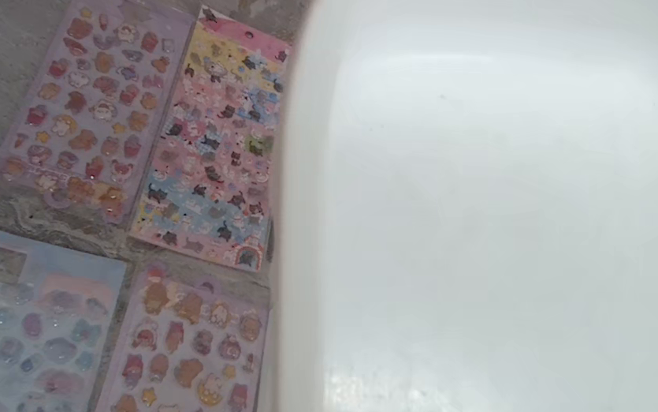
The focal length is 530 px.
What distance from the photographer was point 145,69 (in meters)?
0.419

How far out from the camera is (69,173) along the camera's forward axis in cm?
35.9

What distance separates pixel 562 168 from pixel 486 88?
28 millimetres

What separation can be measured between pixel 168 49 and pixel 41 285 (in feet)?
0.680

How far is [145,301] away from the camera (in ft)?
1.132

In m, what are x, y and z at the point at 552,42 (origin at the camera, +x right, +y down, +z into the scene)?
(0.053, -0.037, 0.128)

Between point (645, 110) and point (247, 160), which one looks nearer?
point (645, 110)

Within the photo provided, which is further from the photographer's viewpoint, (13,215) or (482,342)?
(13,215)

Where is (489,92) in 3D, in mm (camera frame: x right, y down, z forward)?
(39, -26, 131)

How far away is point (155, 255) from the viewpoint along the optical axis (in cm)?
36.1

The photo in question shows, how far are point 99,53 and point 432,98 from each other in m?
0.361

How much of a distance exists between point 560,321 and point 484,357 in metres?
0.022

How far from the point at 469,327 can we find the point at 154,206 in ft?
0.954

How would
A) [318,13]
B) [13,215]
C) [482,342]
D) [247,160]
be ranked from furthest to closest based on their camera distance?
[247,160] > [13,215] > [482,342] > [318,13]

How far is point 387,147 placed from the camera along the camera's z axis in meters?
0.123

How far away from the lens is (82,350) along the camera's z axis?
1.046 ft

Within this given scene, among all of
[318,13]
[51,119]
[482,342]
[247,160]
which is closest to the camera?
[318,13]

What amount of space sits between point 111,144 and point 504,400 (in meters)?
0.332

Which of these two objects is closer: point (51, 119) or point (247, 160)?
point (51, 119)

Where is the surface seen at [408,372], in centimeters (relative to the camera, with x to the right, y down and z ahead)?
(1.8, 3.6, 12.6)

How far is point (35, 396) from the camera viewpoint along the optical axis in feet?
0.986

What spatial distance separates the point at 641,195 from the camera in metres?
0.141

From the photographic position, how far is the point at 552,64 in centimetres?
13.3
